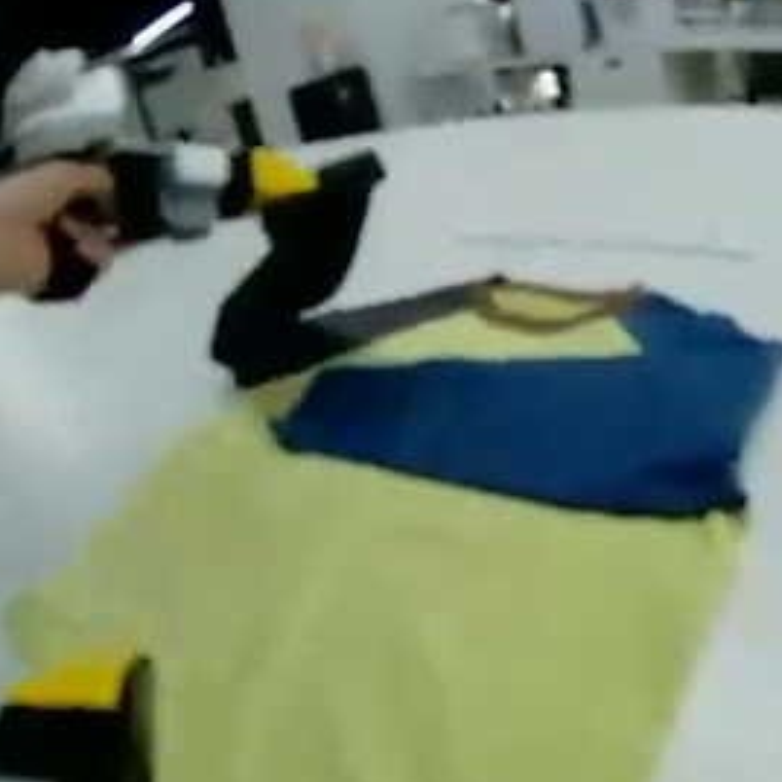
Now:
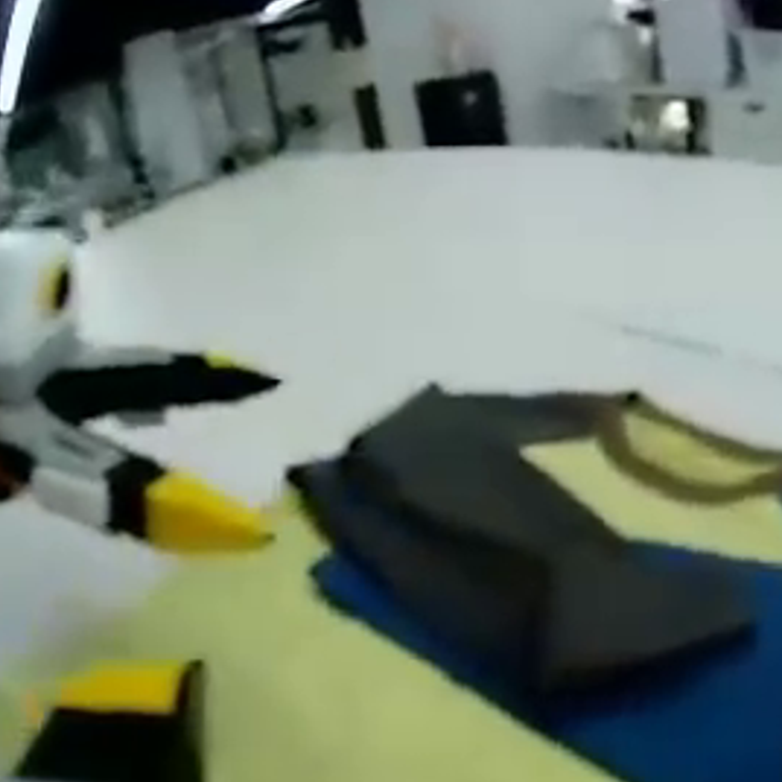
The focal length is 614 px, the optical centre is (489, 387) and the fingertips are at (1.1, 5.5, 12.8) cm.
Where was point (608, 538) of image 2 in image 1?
[486, 365]
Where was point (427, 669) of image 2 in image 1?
[370, 468]
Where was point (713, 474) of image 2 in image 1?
[563, 313]
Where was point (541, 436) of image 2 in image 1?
[429, 315]
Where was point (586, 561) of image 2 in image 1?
[472, 384]
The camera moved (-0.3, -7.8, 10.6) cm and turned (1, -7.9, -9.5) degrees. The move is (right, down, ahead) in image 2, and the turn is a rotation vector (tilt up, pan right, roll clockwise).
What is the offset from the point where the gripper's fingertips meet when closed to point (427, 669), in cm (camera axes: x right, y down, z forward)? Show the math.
Same point in image 1: (370, 468)
Lens distortion: too large to triangulate
Depth by eye ≈ 24.3 cm
Right of the camera ≈ -2.7 cm
Down from the camera ≈ 12.1 cm
Offset = (right, down, depth) - fingertips = (-2.7, 12.1, 24.3) - (1.1, 5.5, 12.8) = (-3.8, 6.6, 11.5) cm
If I closed now, would that point be between the fingertips? no
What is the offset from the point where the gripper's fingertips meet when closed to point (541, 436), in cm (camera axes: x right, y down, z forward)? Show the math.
Same point in image 1: (429, 315)
Lens distortion: small
With the camera's turn undone = (429, 315) rotated by (-1, 7.9, 9.5) degrees = (525, 324)
Shift in y = 324 - 436 = -112 px
Pixels from centre = 324 - 387 = -63 px
Depth = (focal length · move down - pixels from centre · move ahead) / shift = (614 · (-7.8) - (-63) · 10.6) / (-112) = (-4789.2 - (-667.8)) / (-112) = -4121.4 / (-112) = 36.8 cm
Right of the camera = (x - centre x) · depth / focal length = (541 - 489) · 36.8 / 614 = 3.1 cm
Down from the camera = (y - centre y) · depth / focal length = (436 - 387) · 36.8 / 614 = 2.9 cm
Offset = (right, down, depth) - fingertips = (3.1, 2.9, 36.8) - (1.1, 5.5, 12.8) = (2.0, -2.6, 24.0) cm
If I closed now, would that point be between the fingertips? no
